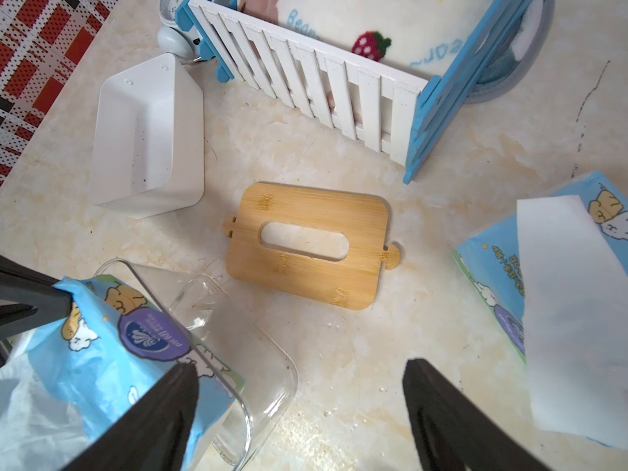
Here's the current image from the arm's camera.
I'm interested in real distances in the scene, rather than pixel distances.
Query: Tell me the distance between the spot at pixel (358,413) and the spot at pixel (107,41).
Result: Close to 27.3 in.
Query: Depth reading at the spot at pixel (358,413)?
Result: 9.8 in from the camera.
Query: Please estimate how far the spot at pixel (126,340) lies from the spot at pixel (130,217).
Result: About 10.7 in, straight-line.
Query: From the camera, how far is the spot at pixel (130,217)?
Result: The camera is 14.2 in from the spot at pixel (130,217).
